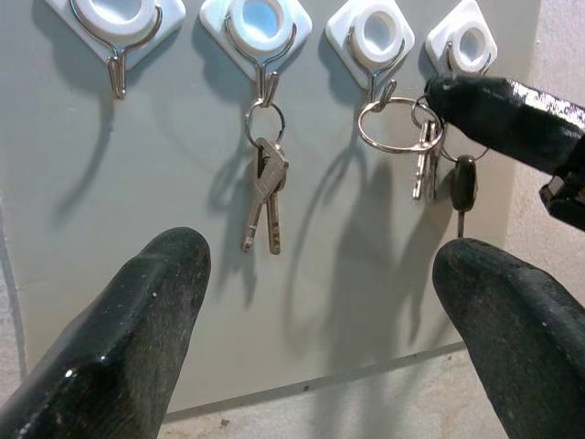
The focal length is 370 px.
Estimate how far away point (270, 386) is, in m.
0.214
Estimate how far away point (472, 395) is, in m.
0.289
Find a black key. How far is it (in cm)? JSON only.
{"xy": [464, 187], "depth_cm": 20.8}
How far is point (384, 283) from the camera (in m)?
0.227
